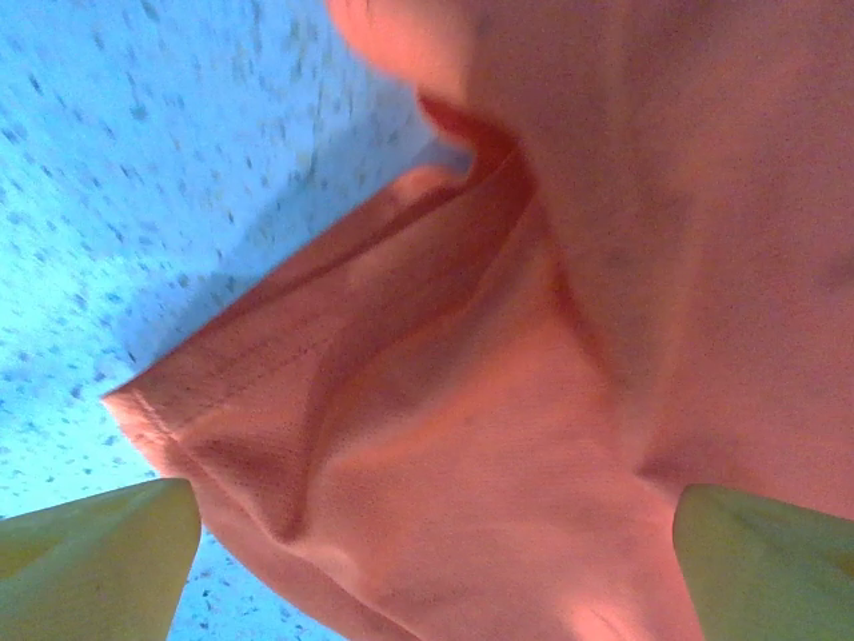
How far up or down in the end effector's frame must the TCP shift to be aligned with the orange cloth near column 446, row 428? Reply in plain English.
Go 0.8 inches down.
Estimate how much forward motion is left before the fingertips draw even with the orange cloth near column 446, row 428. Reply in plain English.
About 1.9 inches.
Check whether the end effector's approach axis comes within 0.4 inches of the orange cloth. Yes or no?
no
